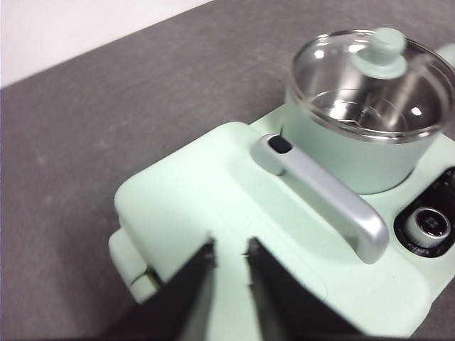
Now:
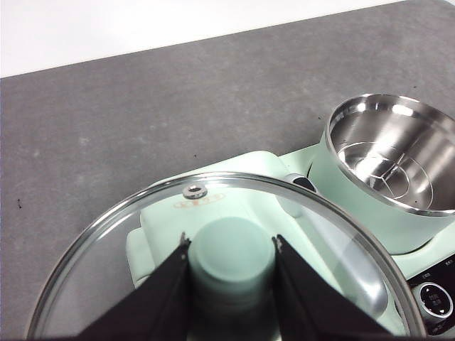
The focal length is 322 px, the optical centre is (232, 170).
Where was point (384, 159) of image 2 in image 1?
[351, 103]
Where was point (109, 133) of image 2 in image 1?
[68, 146]
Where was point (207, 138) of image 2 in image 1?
[172, 127]
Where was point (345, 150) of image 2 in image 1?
[312, 102]
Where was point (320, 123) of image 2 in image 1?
[282, 86]
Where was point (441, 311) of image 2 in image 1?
[440, 232]
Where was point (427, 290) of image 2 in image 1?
[422, 215]
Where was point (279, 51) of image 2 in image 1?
[224, 24]
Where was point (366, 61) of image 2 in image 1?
[312, 15]
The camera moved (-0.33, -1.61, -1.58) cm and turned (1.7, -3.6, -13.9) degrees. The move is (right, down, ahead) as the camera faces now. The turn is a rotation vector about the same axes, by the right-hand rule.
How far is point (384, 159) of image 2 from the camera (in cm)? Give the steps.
Same point in image 1: (351, 103)
Lens distortion: small
Corrected for the turn = (351, 103) rotated by (-1.7, 3.6, 13.9) degrees = (386, 145)
Shift in y = 145 − 159 = -14 px
Pixels from centre = 145 − 170 = -25 px
Depth = (focal length × move down − pixels from centre × move ahead) ÷ shift = (322 × (-1.61) − (-25) × (-1.58)) ÷ (-14) = (-518.42 − 39.5) ÷ (-14) = -557.92 ÷ (-14) = 39.9 cm
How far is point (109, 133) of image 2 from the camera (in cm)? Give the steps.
Same point in image 1: (68, 146)
Lens distortion: small
Corrected for the turn = (68, 146) rotated by (-1.7, 3.6, 13.9) degrees = (102, 121)
Shift in y = 121 − 133 = -12 px
Pixels from centre = 121 − 170 = -49 px
Depth = (focal length × move down − pixels from centre × move ahead) ÷ shift = (322 × (-1.61) − (-49) × (-1.58)) ÷ (-12) = (-518.42 − 77.42) ÷ (-12) = -595.84 ÷ (-12) = 49.7 cm
